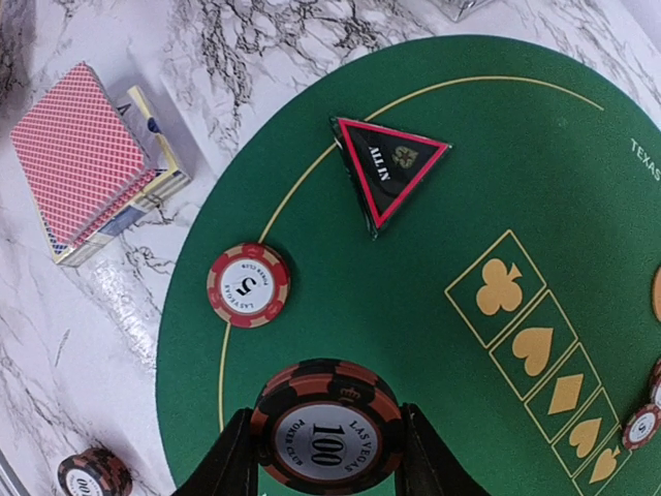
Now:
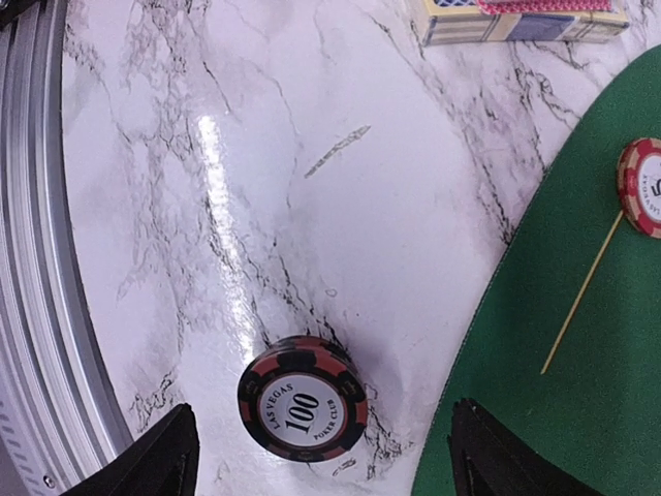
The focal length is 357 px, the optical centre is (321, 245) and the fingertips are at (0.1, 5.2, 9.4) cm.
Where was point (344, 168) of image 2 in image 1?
[67, 357]
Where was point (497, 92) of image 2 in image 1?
[119, 277]
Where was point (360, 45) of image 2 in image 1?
[51, 281]
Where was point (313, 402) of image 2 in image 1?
[85, 482]
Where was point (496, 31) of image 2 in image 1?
[100, 241]
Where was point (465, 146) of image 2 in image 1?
[112, 322]
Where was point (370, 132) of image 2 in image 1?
[70, 332]
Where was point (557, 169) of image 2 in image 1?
[167, 312]
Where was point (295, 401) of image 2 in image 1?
[78, 482]
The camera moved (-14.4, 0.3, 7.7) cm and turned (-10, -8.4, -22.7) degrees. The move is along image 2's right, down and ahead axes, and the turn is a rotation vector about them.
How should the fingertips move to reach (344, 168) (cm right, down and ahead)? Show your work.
In image 1: (67, 357)
Lens distortion: too large to triangulate
Estimated depth ≈ 12.0 cm
Right of the camera = (x - centre x) × depth / focal length = (344 - 321) × 12.0 / 357 = 0.8 cm
Down from the camera = (y - centre y) × depth / focal length = (168 - 245) × 12.0 / 357 = -2.6 cm
From the fingertips = (right, down, depth) - fingertips = (0.8, -2.6, 12.0) - (0.1, 5.2, 9.4) = (0.7, -7.8, 2.6) cm
Between the fingers? no
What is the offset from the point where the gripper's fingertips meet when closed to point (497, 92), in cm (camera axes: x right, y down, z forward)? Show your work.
In image 1: (119, 277)
Lens distortion: too large to triangulate
Estimated depth ≈ 11.2 cm
Right of the camera ≈ 6.5 cm
Down from the camera ≈ -5.6 cm
From the fingertips = (right, down, depth) - fingertips = (6.5, -5.6, 11.2) - (0.1, 5.2, 9.4) = (6.4, -10.8, 1.8) cm
Between the fingers? no
